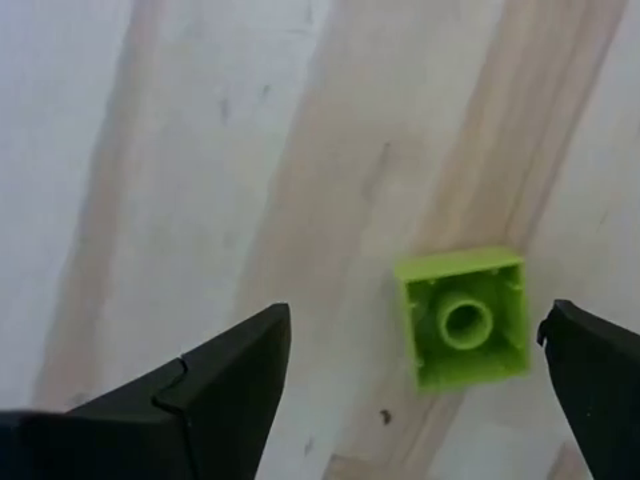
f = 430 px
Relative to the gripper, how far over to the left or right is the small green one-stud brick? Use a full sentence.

The arm's lateral step to align the jaws with the small green one-stud brick is 0.013 meters to the right.

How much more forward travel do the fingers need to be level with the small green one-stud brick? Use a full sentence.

In the gripper's forward direction, the gap from the tips to the small green one-stud brick measures 0.010 meters.

